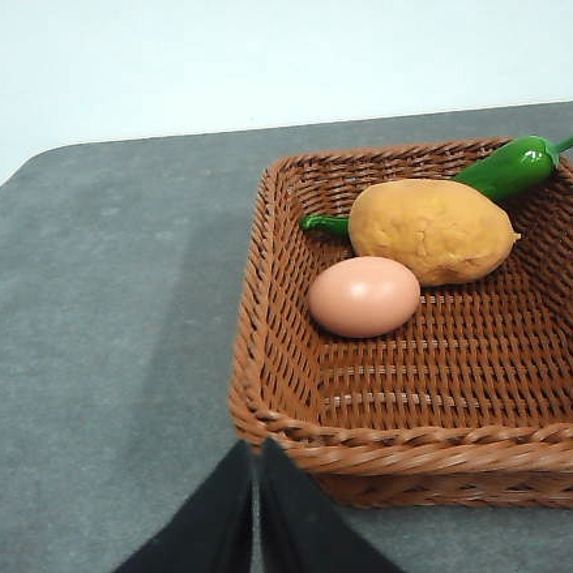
Query: If the egg stays put, which way does the small green pepper go to reach it, right or left?
Result: left
Query: If the small green pepper were pushed to the wicker basket at (443, 450), would it move closer to the viewer or farther from the viewer?
Result: closer
Query: vertically in the picture, does the orange-brown lumpy fruit at (432, 231) go down or up to reach the wicker basket at (443, 450)?
Result: down
Query: With the gripper camera view in mind, would the egg be narrower than 1.3 inches?
Result: no
Query: To reach the wicker basket at (443, 450), which vertical direction in the picture must the small green pepper travel?
Result: down
Query: would the wicker basket at (443, 450) travel farther from the camera or closer to it on its way to the orange-brown lumpy fruit at (432, 231)?
Result: farther
Query: The egg is where the wicker basket at (443, 450) needs to go. Does it have to move closer to the camera or farther from the camera?
Result: farther
Query: In the image, is the wicker basket at (443, 450) down or up with respect to the egg?
Result: down
